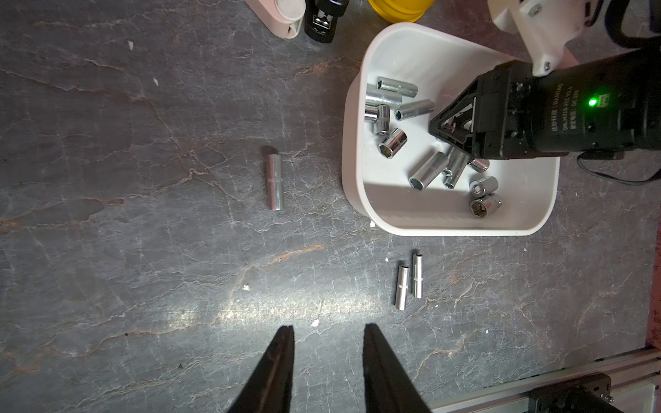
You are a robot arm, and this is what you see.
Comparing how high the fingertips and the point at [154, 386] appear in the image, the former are higher.
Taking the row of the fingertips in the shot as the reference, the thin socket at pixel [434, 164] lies above it.
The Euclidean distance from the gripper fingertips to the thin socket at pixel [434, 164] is 9 inches.
